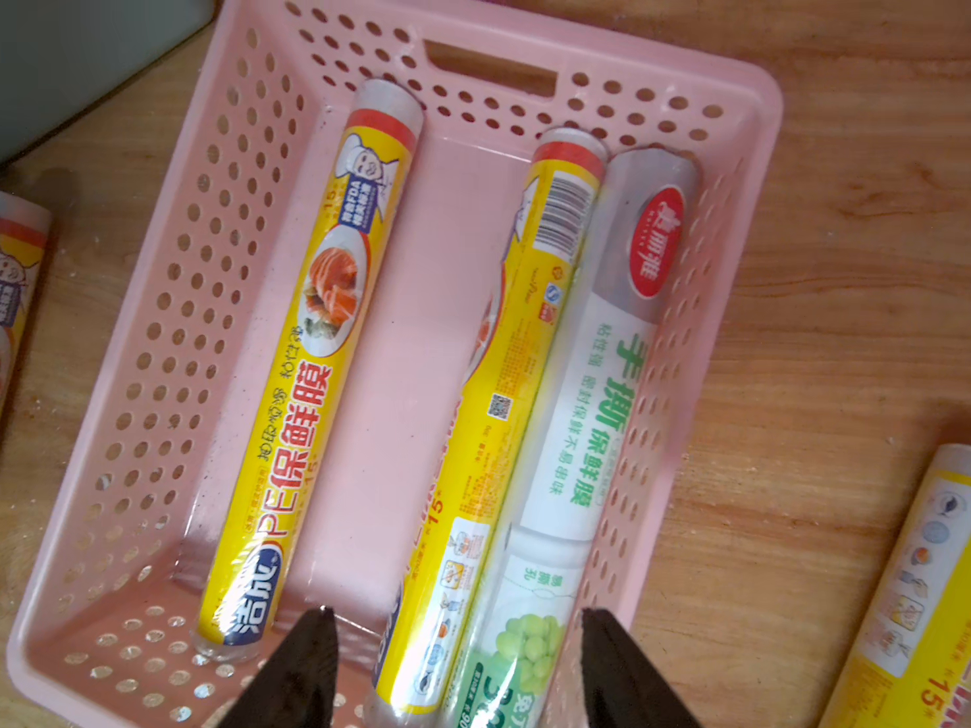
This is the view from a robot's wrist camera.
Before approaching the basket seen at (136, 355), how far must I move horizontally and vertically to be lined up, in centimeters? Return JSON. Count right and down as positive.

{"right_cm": -16.4, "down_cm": -0.4}

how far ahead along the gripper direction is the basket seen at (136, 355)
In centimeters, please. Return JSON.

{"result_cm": 13.7}

